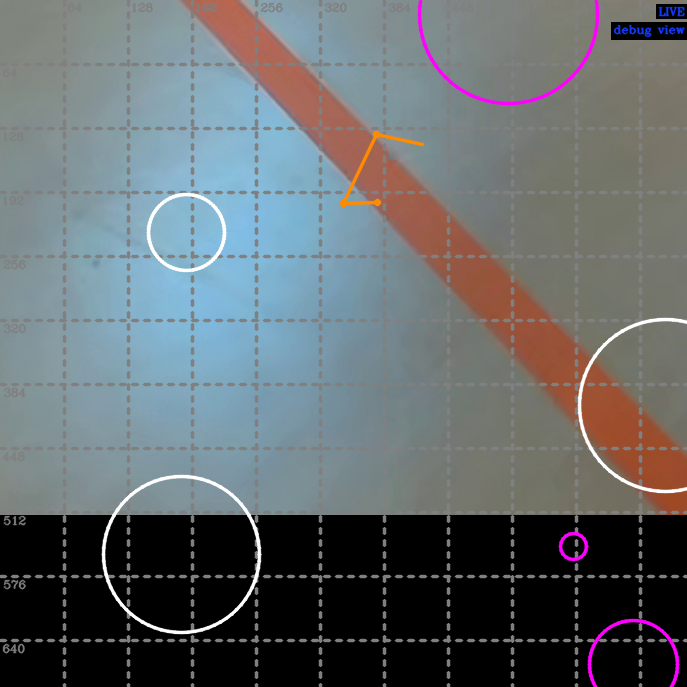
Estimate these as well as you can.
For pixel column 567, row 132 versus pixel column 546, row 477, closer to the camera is pixel column 546, row 477.
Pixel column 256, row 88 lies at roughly 0.38 metres from the camera.
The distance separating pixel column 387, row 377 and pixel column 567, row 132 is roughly 0.12 metres.
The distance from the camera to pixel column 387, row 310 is 0.34 metres.
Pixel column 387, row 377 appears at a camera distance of 0.33 metres.
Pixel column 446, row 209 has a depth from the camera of 0.36 metres.
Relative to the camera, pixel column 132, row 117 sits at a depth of 0.37 metres.
